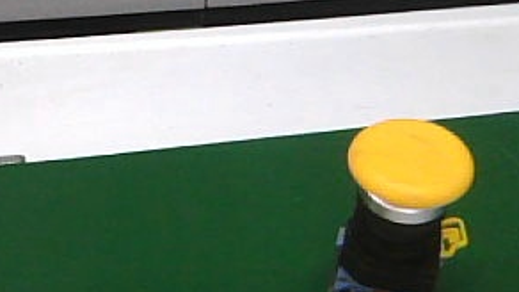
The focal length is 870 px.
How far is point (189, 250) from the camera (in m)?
0.344
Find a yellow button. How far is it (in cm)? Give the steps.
Pixel: (409, 161)
Endpoints: (349, 163), (473, 163)
Size in pixels = 473 - 349 = 124 px
Physical size ≈ 3.9 cm
Distance from the camera = focal length × physical size / size in pixels = 870 × 3.9 / 124 = 27.4 cm
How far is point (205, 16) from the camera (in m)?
0.567
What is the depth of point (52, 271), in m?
0.336
